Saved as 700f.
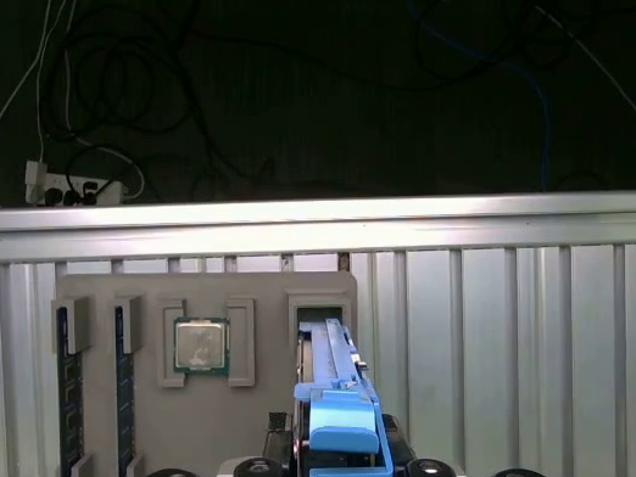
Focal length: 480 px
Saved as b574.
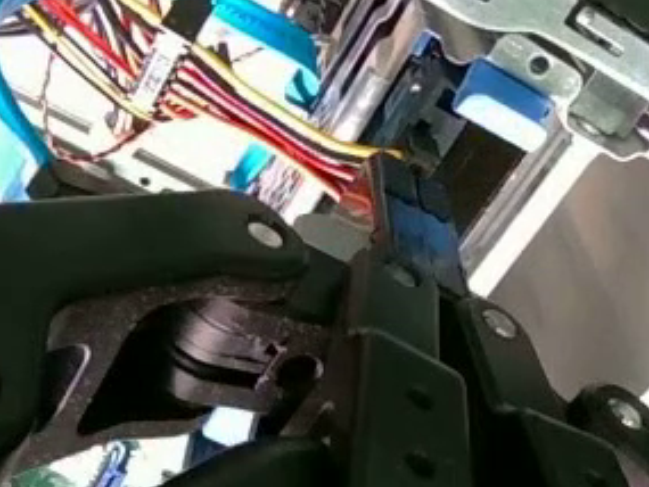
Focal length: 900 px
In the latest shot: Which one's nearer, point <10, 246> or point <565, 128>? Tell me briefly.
Point <10, 246> is nearer the lens.
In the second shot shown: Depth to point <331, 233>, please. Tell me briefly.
Approximately 14.0 cm.
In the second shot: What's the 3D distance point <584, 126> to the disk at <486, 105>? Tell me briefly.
Best guess: 2.4 cm.
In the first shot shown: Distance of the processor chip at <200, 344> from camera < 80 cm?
yes
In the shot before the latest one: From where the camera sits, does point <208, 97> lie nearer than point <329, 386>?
no
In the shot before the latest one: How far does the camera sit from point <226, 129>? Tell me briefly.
I'd say 116.6 cm.
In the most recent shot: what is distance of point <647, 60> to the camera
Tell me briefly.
I'd say 14.7 cm.
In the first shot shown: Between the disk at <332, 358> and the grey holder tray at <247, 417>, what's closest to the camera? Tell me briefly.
the disk
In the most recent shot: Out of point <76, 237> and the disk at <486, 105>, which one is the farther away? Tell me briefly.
Looks like the disk at <486, 105>.
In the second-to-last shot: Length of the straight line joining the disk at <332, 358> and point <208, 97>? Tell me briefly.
roughly 107.9 cm
